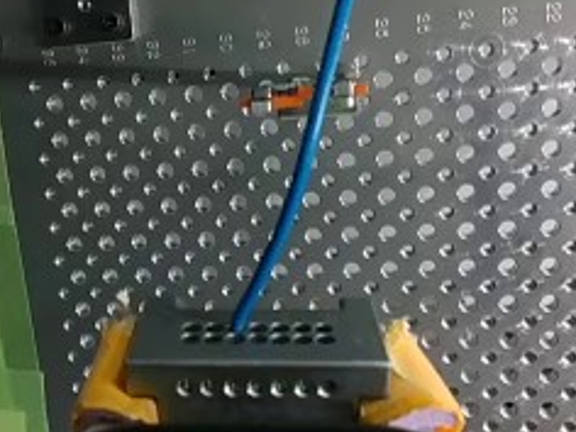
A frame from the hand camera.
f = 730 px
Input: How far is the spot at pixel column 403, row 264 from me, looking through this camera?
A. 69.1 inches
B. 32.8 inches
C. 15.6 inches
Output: C.
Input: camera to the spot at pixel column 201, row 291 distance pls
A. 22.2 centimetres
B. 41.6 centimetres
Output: B.
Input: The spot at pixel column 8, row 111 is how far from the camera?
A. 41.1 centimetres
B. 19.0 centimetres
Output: A.
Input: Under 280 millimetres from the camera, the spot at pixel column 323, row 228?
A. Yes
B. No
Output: B.
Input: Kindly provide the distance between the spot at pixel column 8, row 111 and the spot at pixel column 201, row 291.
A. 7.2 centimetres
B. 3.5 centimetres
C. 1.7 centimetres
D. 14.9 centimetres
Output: D.
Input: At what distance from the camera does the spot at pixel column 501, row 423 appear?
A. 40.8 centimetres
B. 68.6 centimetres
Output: A.
